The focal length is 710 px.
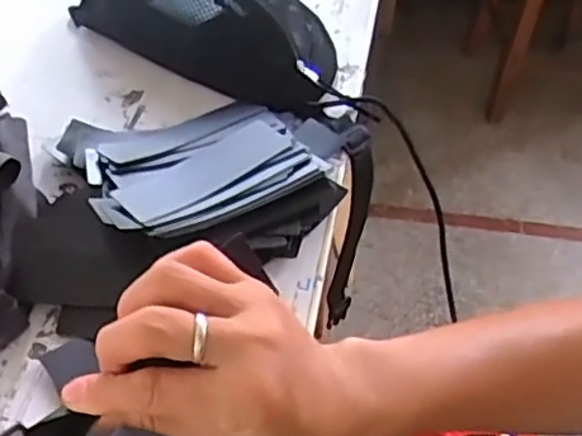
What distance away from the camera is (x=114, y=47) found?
2.452 ft

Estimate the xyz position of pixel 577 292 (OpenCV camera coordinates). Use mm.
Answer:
(653, 177, 1689)

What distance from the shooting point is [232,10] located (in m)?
0.709

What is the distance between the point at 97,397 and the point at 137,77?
1.576 feet

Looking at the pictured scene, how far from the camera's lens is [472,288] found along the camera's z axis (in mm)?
1692

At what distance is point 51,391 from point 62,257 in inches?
4.29

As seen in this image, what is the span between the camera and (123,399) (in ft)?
0.941

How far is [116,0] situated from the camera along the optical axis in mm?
742

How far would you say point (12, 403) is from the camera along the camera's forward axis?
477 millimetres

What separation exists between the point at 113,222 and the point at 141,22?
12.10 inches

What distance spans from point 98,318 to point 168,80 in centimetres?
28.8

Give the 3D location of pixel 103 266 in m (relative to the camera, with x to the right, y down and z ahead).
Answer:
(-0.142, 0.037, 0.523)

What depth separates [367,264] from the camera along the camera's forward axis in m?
1.573

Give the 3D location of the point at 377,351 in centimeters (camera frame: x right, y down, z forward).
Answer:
(4.2, 6.8, 35.7)

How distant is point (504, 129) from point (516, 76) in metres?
0.131

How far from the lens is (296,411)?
28.9 cm

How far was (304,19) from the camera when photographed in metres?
0.726
